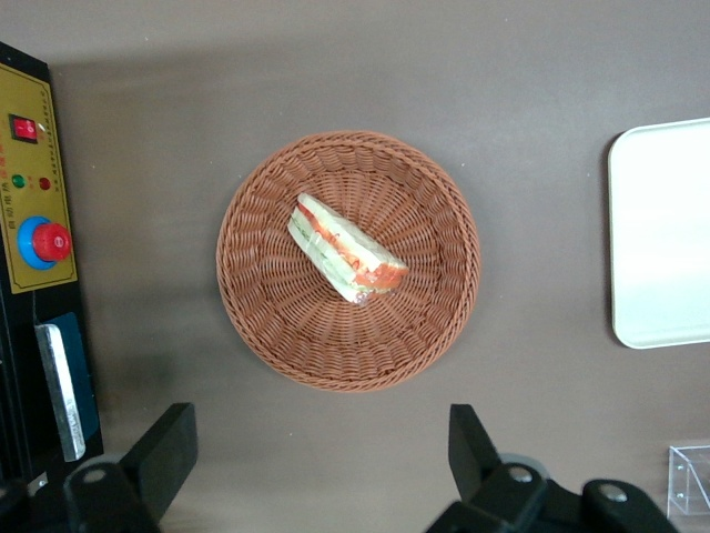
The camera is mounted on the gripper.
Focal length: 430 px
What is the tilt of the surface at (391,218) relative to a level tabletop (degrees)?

roughly 8 deg

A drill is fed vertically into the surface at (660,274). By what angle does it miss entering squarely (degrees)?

roughly 2 deg

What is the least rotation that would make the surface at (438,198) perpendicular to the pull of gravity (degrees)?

roughly 62 deg

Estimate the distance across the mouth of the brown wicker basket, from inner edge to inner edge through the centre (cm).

roughly 27.4 cm

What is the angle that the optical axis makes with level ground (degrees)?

roughly 81 deg

